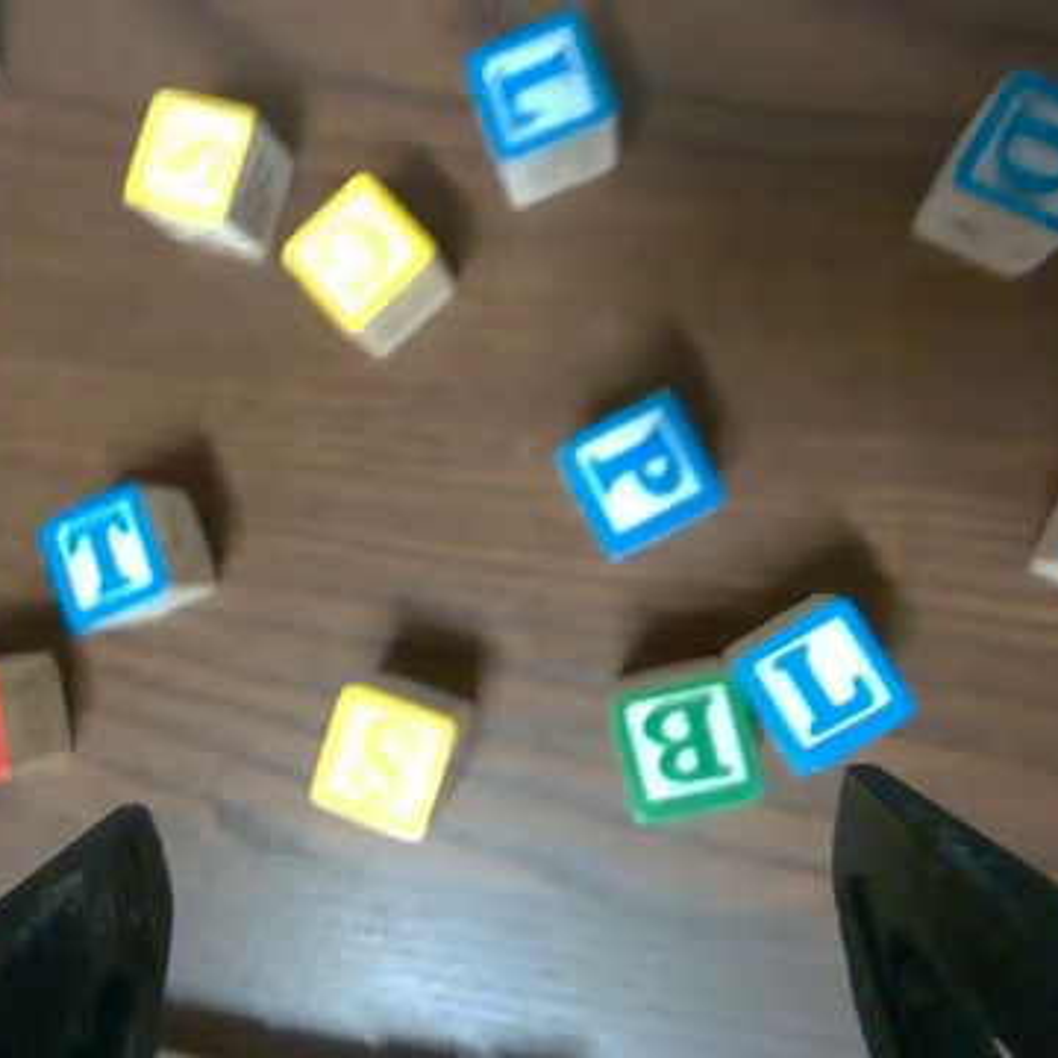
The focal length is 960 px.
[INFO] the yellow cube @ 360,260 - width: 3.8 cm
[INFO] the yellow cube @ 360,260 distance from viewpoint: 23.7 cm
